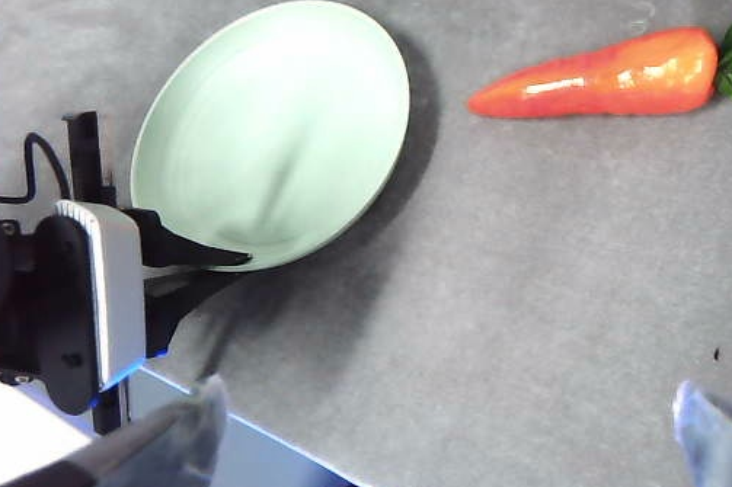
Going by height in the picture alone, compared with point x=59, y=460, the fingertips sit higher.
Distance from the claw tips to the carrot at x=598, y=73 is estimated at 0.265 meters.
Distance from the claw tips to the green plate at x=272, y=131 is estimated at 0.361 meters.
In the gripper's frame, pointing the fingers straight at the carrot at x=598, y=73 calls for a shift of 0.076 meters to the right and 0.046 meters up.
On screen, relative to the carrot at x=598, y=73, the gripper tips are lower.
